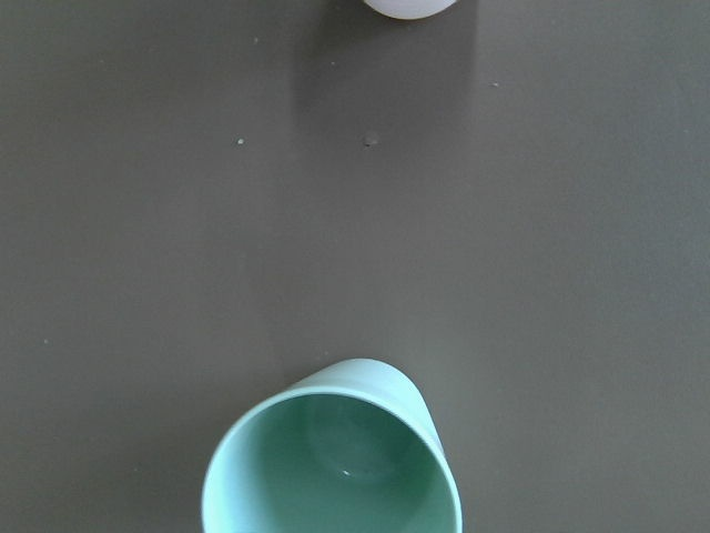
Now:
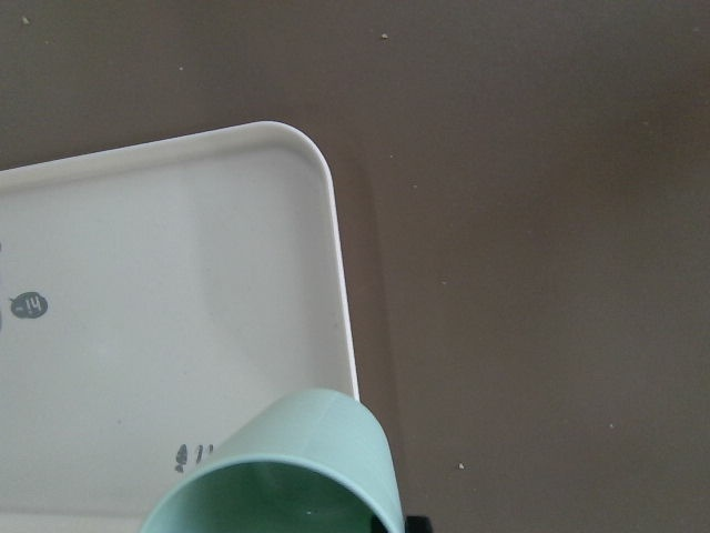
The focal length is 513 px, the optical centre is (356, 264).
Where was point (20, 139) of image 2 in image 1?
out of view
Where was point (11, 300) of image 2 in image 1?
out of view
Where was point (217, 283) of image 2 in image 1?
out of view
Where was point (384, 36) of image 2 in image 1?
out of view
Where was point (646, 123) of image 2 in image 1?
[101, 61]
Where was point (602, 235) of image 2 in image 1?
[58, 160]
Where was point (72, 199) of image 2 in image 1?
out of view
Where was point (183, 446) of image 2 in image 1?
out of view
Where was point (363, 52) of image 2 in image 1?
out of view
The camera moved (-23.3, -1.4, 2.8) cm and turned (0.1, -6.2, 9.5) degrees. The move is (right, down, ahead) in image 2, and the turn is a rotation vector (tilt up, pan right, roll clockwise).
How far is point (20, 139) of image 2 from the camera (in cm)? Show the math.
In image 1: out of view, so can't triangulate
Estimated depth ≈ 30.6 cm
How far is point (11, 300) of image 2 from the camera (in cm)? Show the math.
In image 1: out of view, so can't triangulate
Estimated depth ≈ 31.5 cm
